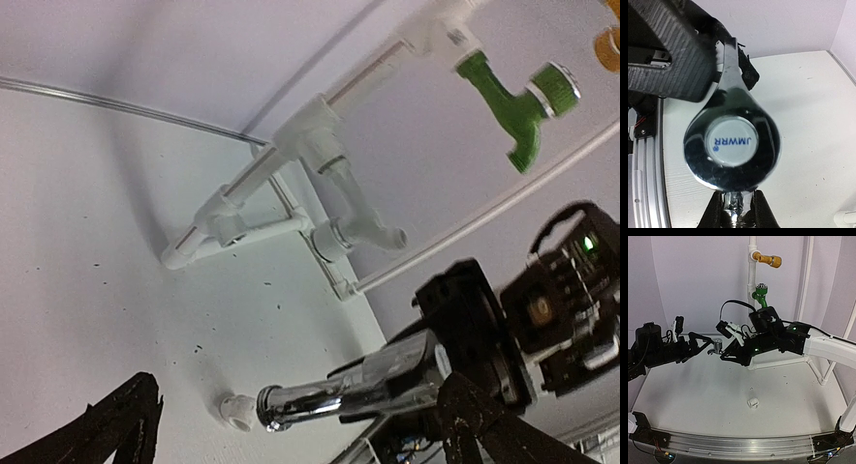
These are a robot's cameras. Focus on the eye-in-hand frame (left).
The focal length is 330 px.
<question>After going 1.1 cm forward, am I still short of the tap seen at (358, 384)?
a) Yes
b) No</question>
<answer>a</answer>
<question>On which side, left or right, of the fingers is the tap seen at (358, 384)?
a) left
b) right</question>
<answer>b</answer>
